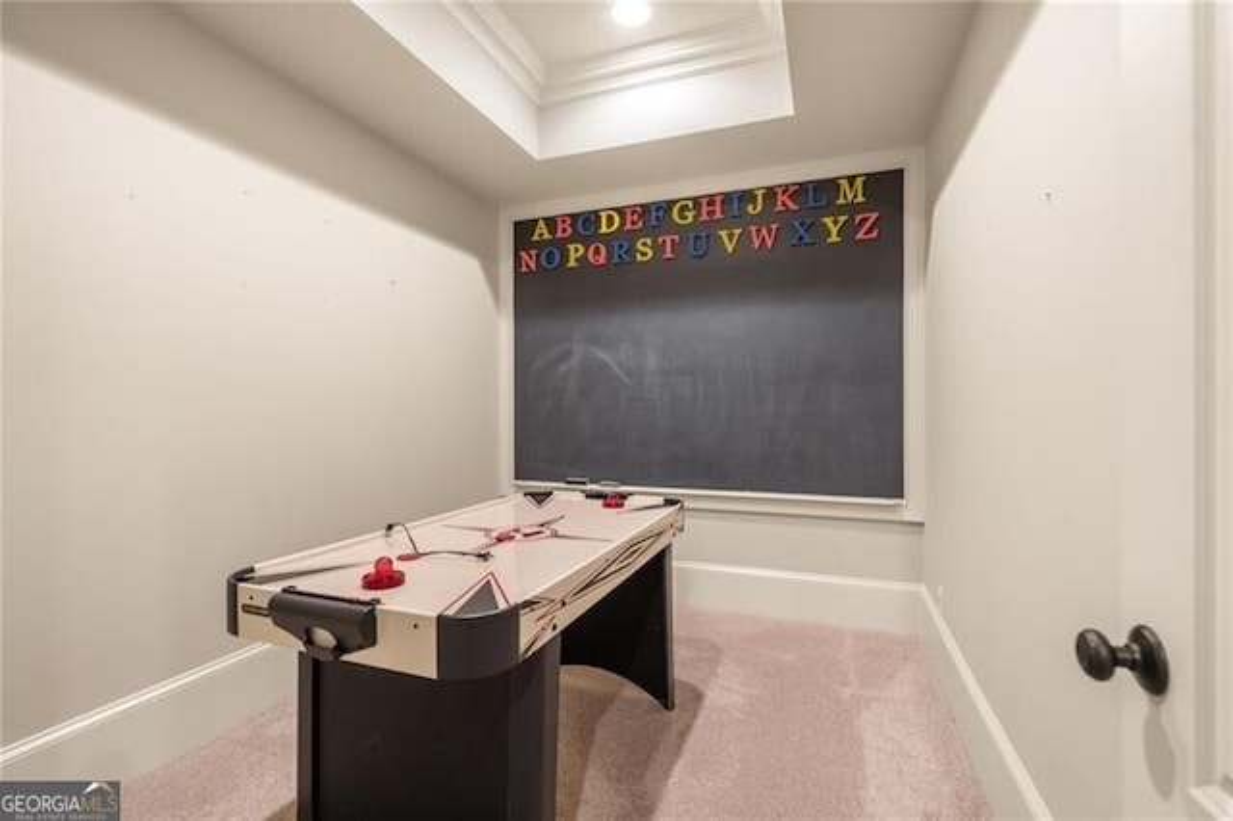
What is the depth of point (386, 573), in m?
1.283
